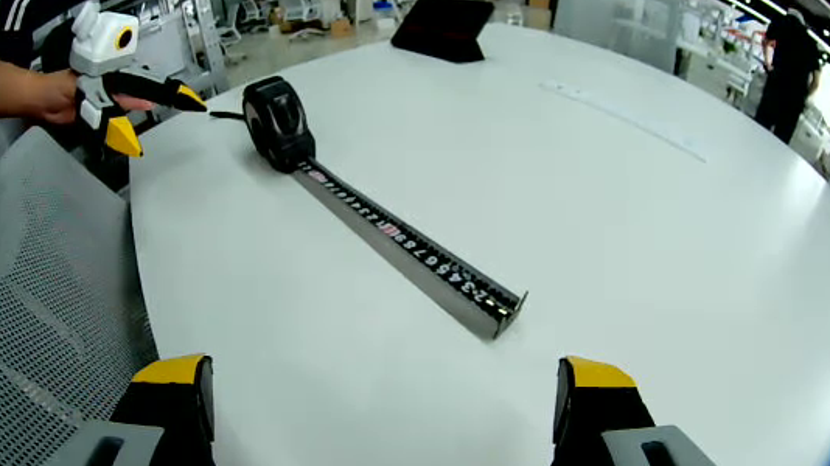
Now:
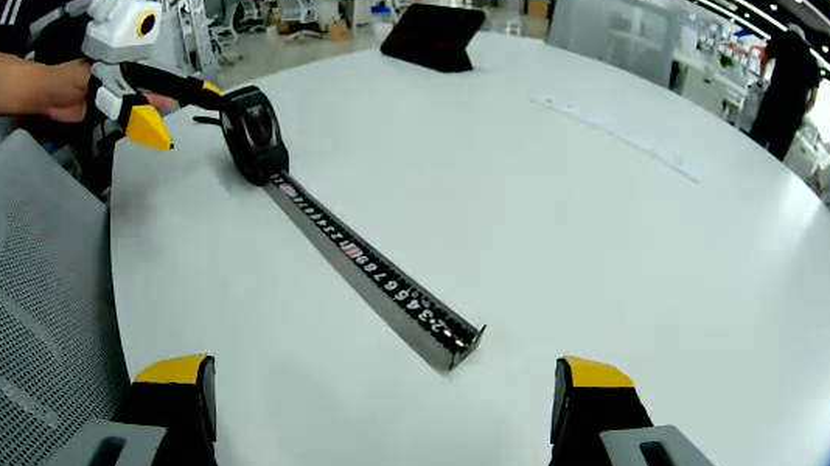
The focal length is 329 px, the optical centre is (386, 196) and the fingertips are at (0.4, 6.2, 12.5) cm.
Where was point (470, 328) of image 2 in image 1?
[511, 296]
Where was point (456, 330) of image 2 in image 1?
[498, 299]
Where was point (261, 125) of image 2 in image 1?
[289, 113]
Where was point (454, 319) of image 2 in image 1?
[495, 289]
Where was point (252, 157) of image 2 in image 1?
[280, 146]
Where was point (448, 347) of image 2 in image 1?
[492, 315]
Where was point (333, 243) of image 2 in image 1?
[370, 223]
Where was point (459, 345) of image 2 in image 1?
[502, 313]
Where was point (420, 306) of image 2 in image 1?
[462, 279]
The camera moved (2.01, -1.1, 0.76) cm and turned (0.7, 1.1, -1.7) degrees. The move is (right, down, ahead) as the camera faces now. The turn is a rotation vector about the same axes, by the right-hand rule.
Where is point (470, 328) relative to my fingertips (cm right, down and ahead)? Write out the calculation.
In image 1: (511, 296)
Lens distortion: too large to triangulate
Depth: about 16.6 cm
Right of the camera: about 4.6 cm
Down from the camera: about 7.2 cm
From the fingertips = (right, down, depth) - fingertips = (4.6, 7.2, 16.6) - (0.4, 6.2, 12.5) = (4.2, 1.0, 4.1) cm
Between the fingers? no
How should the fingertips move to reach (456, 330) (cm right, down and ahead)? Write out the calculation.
In image 1: (498, 299)
Lens distortion: too large to triangulate
Depth: about 16.7 cm
Right of the camera: about 3.8 cm
Down from the camera: about 7.3 cm
From the fingertips = (right, down, depth) - fingertips = (3.8, 7.3, 16.7) - (0.4, 6.2, 12.5) = (3.4, 1.1, 4.2) cm
Between the fingers? no
